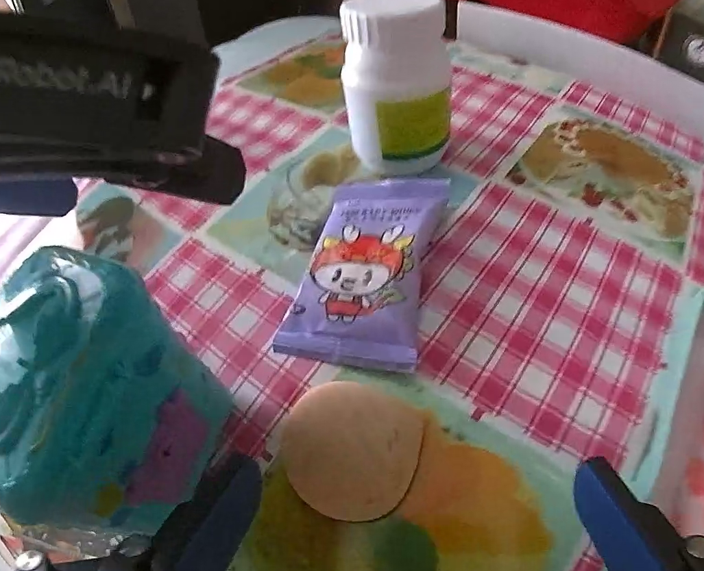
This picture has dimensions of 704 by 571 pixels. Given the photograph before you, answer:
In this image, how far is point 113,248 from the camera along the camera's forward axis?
23.3 cm

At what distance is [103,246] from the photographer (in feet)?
0.768

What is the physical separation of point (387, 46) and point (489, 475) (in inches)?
7.27

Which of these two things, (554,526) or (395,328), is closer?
(554,526)

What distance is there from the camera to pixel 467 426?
0.144m

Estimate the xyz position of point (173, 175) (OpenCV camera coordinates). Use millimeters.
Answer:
(-44, -27, 94)

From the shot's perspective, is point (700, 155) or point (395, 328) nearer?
point (395, 328)

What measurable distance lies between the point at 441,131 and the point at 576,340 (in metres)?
0.130

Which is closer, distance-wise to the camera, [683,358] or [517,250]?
[683,358]

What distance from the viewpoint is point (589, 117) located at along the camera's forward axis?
25.4 cm

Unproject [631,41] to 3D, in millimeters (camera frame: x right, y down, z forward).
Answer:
(242, -240, 278)

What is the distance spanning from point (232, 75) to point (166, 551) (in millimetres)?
385

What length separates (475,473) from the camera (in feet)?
0.435

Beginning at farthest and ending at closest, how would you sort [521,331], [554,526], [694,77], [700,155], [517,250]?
[694,77], [700,155], [517,250], [521,331], [554,526]

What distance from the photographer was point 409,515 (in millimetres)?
128

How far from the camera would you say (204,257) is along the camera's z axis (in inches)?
8.60

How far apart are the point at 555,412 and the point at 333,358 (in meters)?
0.090

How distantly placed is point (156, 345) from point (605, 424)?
0.158 metres

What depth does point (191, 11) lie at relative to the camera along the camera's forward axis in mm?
571

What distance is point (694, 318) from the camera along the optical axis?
0.405 ft

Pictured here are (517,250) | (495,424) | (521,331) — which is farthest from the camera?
(517,250)

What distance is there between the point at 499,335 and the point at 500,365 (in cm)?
1.4

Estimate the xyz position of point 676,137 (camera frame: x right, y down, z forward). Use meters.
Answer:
(0.237, -0.124, 0.236)
